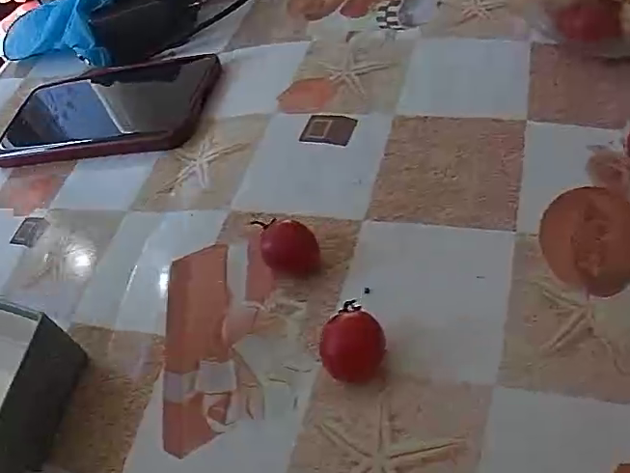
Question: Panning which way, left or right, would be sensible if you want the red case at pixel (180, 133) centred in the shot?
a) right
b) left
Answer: b) left

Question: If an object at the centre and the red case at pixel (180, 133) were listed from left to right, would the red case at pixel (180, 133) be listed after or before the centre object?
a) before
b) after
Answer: a) before

